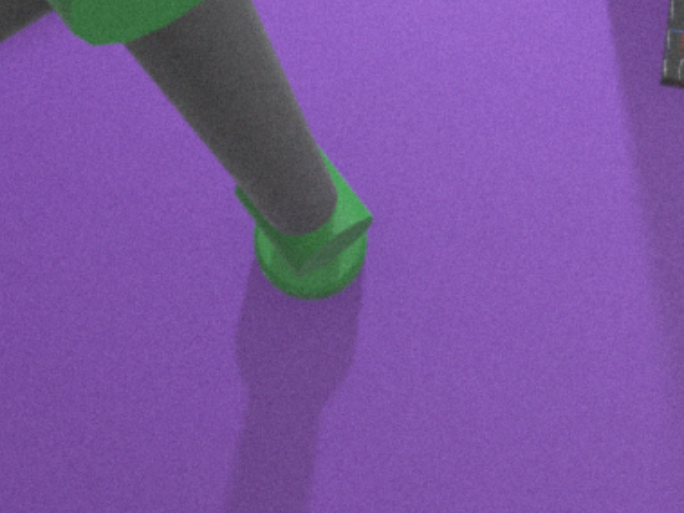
**Question:** the depth at point column 206, row 230?
**Answer:** 94.2 cm or so.

**Question:** the depth at point column 462, row 141?
**Answer:** 95.3 cm or so.

**Question:** the depth at point column 233, row 26?
**Answer:** 42.8 cm or so.

**Question:** the depth at point column 62, row 44?
**Answer:** 97.3 cm or so.

**Question:** the depth at point column 585, row 459?
**Answer:** 90.5 cm or so.

**Question:** the depth at point column 58, row 490?
**Answer:** 90.7 cm or so.

